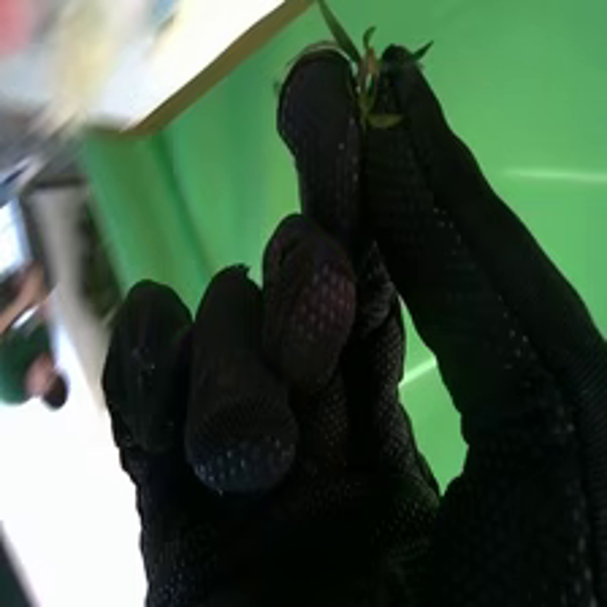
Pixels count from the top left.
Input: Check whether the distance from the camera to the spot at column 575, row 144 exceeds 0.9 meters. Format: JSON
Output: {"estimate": false}
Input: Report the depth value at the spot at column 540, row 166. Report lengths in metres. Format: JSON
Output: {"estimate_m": 0.436}
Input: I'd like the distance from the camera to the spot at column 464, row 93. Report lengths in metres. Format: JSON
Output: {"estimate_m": 0.440}
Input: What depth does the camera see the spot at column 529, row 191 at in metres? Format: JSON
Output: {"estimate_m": 0.443}
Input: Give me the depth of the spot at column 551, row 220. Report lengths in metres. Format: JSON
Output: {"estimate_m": 0.445}
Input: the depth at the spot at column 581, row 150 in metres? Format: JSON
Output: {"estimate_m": 0.421}
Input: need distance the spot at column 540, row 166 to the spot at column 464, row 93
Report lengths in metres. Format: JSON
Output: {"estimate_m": 0.123}
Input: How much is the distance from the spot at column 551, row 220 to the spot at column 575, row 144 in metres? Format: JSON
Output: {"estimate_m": 0.062}
